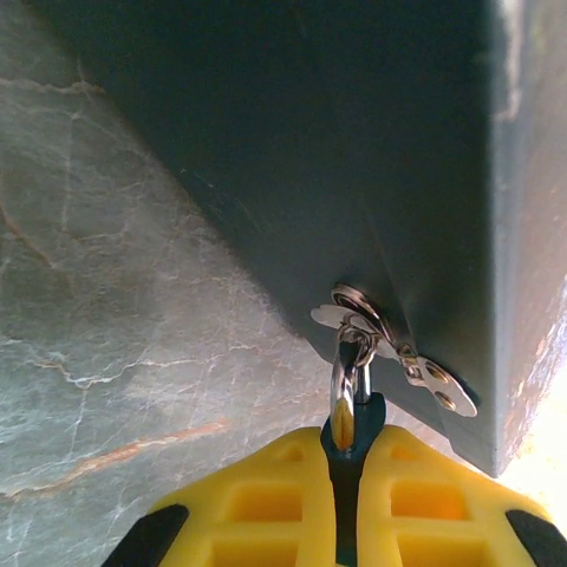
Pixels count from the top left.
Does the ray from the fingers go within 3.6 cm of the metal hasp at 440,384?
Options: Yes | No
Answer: Yes
